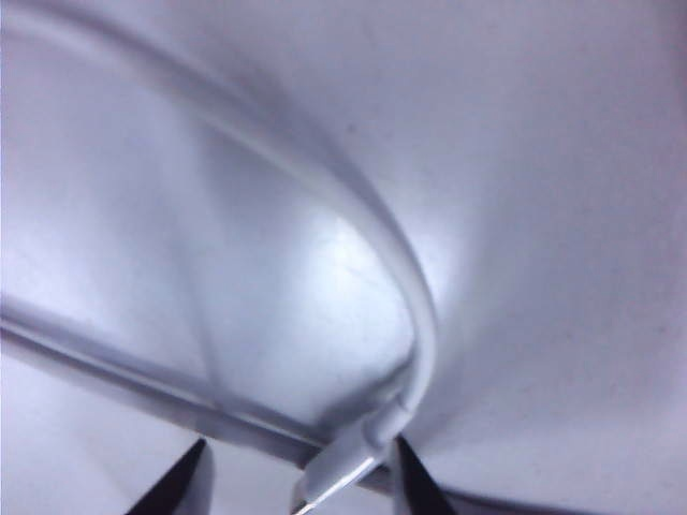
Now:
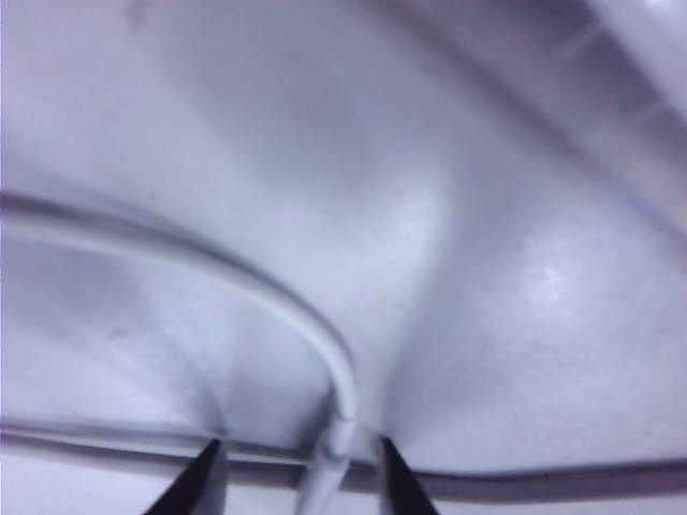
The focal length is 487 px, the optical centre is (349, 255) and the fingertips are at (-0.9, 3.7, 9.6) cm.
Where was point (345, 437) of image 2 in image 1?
[395, 427]
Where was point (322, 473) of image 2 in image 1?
[359, 456]
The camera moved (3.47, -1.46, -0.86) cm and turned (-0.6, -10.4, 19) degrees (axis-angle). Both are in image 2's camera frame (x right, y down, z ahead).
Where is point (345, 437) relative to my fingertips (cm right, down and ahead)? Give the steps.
Same point in image 1: (395, 427)
Lens distortion: small
With the camera's turn undone = (395, 427) rotated by (0.6, 10.4, -19) degrees = (541, 389)
Shift in x = 541 - 345 = 196 px
Pixels from centre = 541 - 349 = 192 px
Depth = (focal length * move right - pixels from centre * move ahead) / shift = (487 * 3.47 - 192 * (-0.86)) / 196 = (1689.89 - (-165.12)) / 196 = 1855.01 / 196 = 9.5 cm
Right of the camera = (x - centre x) * depth / focal length = (345 - 349) * 9.5 / 487 = -0.1 cm
Down from the camera = (y - centre y) * depth / focal length = (437 - 255) * 9.5 / 487 = 3.6 cm
From the fingertips = (right, down, depth) - fingertips = (-0.1, 3.6, 9.5) - (-0.9, 3.7, 9.6) = (0.8, -0.1, -0.1) cm
If I closed now, would that point be between the fingertips? yes
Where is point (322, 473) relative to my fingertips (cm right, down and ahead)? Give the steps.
Same point in image 1: (359, 456)
Lens distortion: small
With the camera's turn undone = (359, 456) rotated by (0.6, 10.4, -19) degrees = (514, 427)
Shift in x = 514 - 322 = 192 px
Pixels from centre = 514 - 349 = 165 px
Depth = (focal length * move right - pixels from centre * move ahead) / shift = (487 * 3.47 - 165 * (-0.86)) / 192 = (1689.89 - (-141.9)) / 192 = 1831.79 / 192 = 9.5 cm
Right of the camera = (x - centre x) * depth / focal length = (322 - 349) * 9.5 / 487 = -0.5 cm
Down from the camera = (y - centre y) * depth / focal length = (473 - 255) * 9.5 / 487 = 4.3 cm
From the fingertips = (right, down, depth) - fingertips = (-0.5, 4.3, 9.5) - (-0.9, 3.7, 9.6) = (0.4, 0.6, -0.1) cm
If I closed now, would that point be between the fingertips? yes
